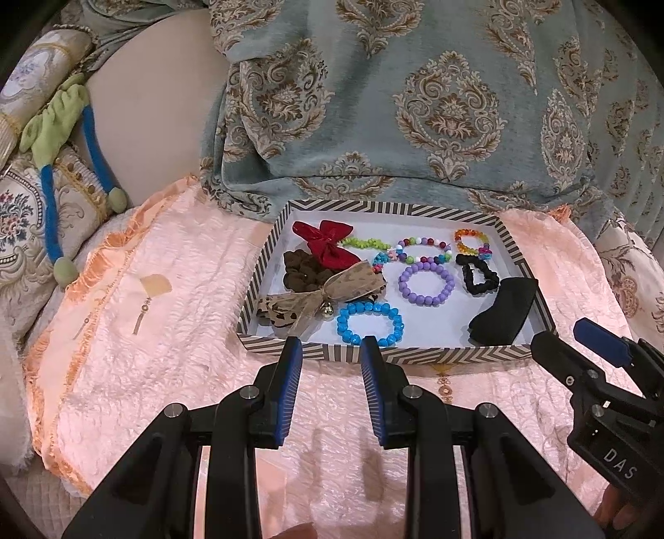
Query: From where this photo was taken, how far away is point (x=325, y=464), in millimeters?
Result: approximately 158 mm
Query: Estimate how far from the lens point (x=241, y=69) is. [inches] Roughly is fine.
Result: approximately 11 in
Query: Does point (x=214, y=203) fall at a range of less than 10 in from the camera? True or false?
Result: false
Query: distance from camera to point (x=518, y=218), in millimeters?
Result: approximately 351 mm
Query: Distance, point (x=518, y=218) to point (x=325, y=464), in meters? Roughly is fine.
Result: approximately 0.46 m
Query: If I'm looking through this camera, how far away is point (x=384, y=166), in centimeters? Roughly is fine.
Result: approximately 39 cm
